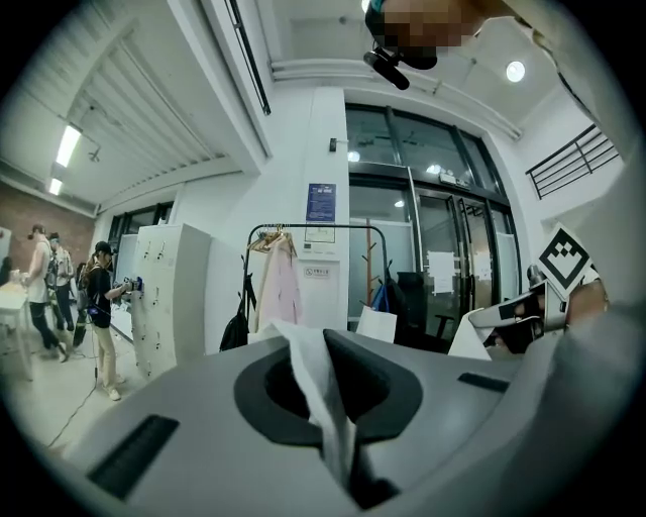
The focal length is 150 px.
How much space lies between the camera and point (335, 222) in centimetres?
153.2

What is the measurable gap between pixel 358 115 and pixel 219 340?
4335 mm

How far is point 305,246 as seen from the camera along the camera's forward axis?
150.2 centimetres

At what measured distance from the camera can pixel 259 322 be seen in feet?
2.48

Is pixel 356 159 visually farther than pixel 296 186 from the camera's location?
Yes

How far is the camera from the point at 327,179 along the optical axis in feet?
5.31

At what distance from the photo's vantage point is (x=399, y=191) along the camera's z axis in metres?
2.04

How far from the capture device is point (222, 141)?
3.713 feet

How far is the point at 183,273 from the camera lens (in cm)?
115.7

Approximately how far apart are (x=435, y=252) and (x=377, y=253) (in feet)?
2.82

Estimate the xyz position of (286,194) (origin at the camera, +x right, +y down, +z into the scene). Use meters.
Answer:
(-0.388, -0.691, 1.613)

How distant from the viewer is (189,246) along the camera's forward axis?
4.011 ft

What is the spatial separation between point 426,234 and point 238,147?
249.1 centimetres

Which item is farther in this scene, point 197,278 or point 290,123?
point 290,123

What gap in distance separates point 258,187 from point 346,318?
1.74 m

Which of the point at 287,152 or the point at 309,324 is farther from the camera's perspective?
the point at 287,152

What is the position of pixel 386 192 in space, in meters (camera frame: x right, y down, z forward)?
(0.948, -0.936, 2.040)
